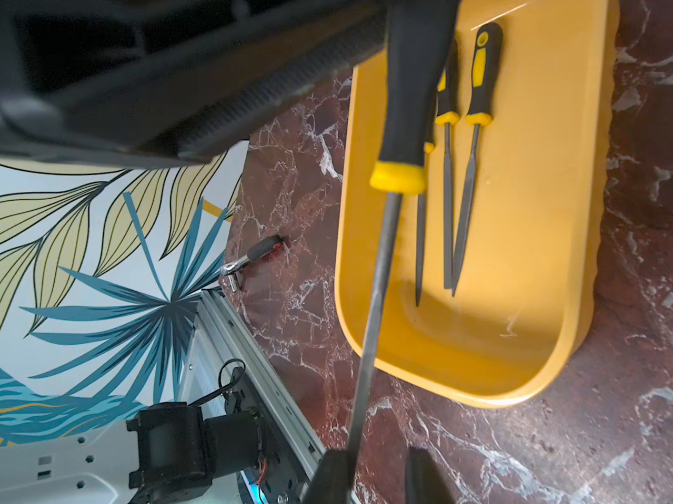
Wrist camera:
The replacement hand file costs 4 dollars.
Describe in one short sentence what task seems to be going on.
A robot gripper seems to be moving a hand file into or out of a tray.
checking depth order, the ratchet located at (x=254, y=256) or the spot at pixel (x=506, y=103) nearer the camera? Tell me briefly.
That would be the spot at pixel (x=506, y=103).
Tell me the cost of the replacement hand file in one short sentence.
The replacement hand file costs 4 dollars.
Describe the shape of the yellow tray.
The yellow tray is a rectangle with rounded corners.
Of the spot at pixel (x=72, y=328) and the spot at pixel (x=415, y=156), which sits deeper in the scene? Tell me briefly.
The more distant is the spot at pixel (x=72, y=328).
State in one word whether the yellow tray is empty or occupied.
Occupied
